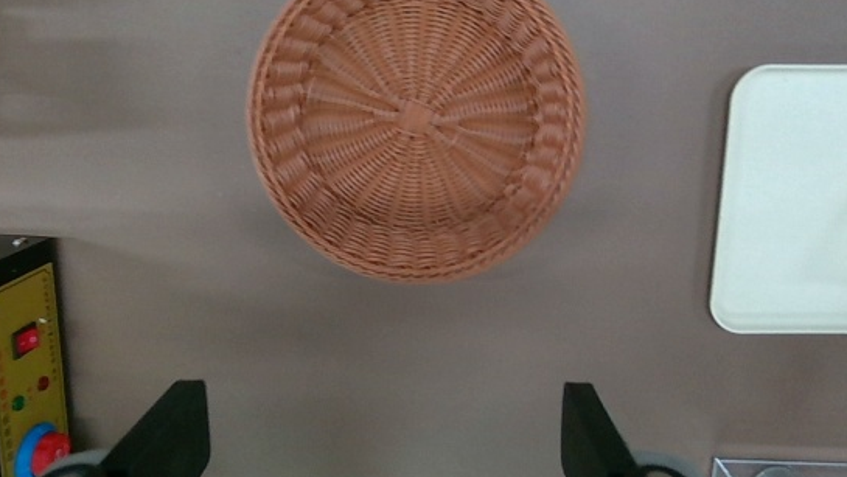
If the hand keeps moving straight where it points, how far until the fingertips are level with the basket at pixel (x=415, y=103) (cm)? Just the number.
41.8

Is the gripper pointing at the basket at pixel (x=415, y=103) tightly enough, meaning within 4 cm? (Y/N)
N

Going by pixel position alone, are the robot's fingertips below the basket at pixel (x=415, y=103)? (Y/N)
Y

